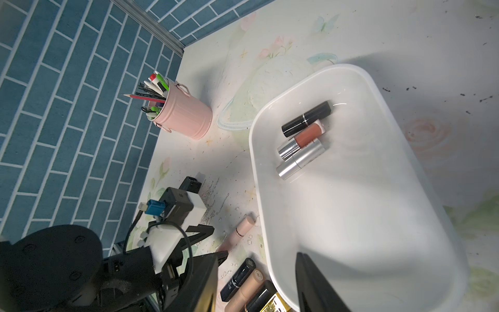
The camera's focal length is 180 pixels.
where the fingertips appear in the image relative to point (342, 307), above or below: Above
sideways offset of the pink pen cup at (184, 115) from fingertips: Left: 15.6 centimetres
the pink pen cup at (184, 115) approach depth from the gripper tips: 33.7 centimetres
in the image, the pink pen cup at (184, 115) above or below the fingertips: Above
